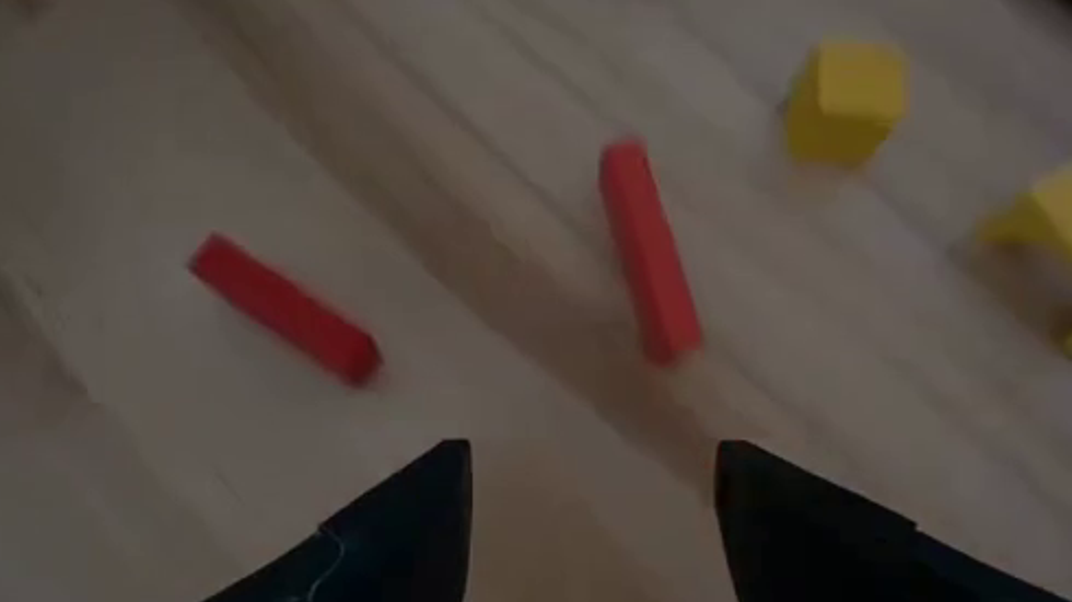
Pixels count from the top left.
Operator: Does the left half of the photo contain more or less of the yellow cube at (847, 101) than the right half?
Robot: less
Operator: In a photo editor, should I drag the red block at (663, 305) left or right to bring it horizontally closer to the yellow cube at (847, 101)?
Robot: right
